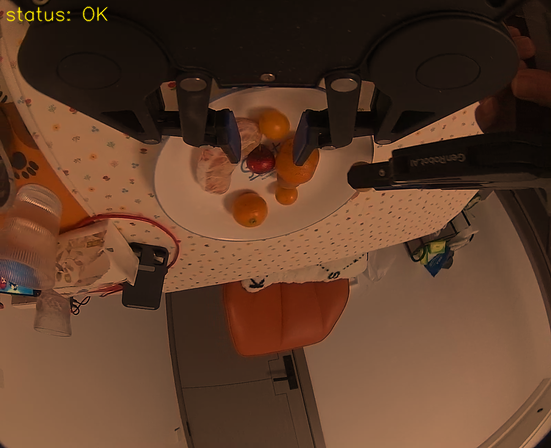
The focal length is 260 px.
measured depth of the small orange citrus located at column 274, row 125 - 19 cm
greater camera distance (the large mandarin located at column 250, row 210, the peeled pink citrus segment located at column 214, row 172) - the large mandarin
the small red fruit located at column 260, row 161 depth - 22 cm
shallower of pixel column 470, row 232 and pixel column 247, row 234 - pixel column 247, row 234
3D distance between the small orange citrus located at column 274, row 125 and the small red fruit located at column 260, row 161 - 4 cm
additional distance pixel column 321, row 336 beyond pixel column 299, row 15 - 83 cm
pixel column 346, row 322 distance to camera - 161 cm
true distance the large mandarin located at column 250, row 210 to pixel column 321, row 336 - 77 cm
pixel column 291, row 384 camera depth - 141 cm
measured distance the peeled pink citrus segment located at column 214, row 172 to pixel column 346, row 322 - 169 cm
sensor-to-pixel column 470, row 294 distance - 160 cm
